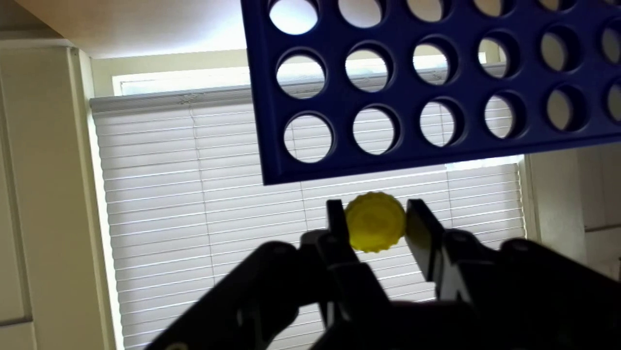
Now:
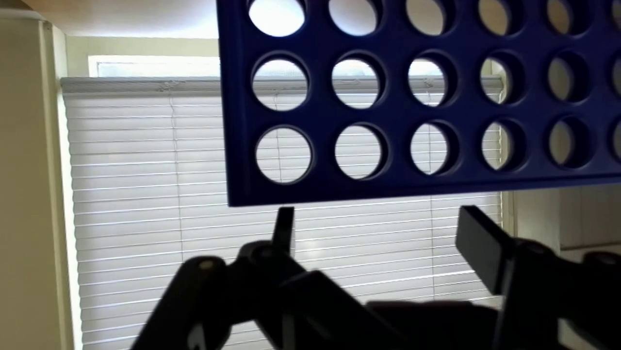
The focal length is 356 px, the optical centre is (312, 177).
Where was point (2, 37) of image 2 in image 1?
[35, 65]
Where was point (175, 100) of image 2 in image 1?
[196, 111]
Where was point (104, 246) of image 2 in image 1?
[138, 254]
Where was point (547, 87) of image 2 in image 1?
[541, 60]
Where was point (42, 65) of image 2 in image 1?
[72, 88]
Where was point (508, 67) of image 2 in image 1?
[505, 47]
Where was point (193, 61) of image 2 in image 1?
[211, 73]
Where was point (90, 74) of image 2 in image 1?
[115, 93]
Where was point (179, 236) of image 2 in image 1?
[207, 240]
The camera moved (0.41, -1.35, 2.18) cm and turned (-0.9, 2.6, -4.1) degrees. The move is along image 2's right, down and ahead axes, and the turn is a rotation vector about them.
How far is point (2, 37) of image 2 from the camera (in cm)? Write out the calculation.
Same point in image 1: (35, 65)
Lens distortion: small
Corrected for the turn = (35, 65) rotated by (0.9, -2.6, 4.1) degrees = (16, 34)
Parallax in x = 16 − 2 = 14 px
Pixels from centre = 16 − 312 = -296 px
Depth = (focal length × move right − pixels from centre × move ahead) ÷ parallax = (356 × 0.41 − (-296) × 2.18) ÷ 14 = (145.96 − (-645.28)) ÷ 14 = 791.24 ÷ 14 = 56.5 cm
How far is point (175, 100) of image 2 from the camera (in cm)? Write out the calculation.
Same point in image 1: (196, 111)
Lens distortion: small
Corrected for the turn = (196, 111) rotated by (0.9, -2.6, 4.1) degrees = (183, 95)
Parallax in x = 183 − 175 = 8 px, too small to triangulate
Estimated depth ≈ 64.6 cm
